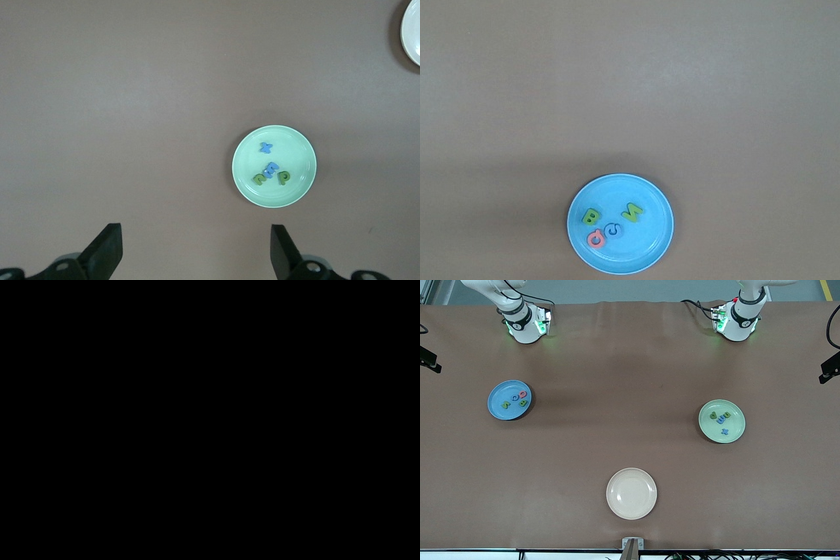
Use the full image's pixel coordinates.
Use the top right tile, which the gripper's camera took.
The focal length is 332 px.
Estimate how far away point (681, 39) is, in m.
0.574
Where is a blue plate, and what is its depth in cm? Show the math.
Position in the image: (636, 250)
Opposite edges: (567, 224), (674, 224)
Size in the image = 674 − 567 = 107 px
True size ≈ 19.9 cm
Depth = focal length × true size ÷ size in the image = 332 × 19.9 ÷ 107 = 61.7 cm
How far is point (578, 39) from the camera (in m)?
0.579
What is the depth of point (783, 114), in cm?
59.1
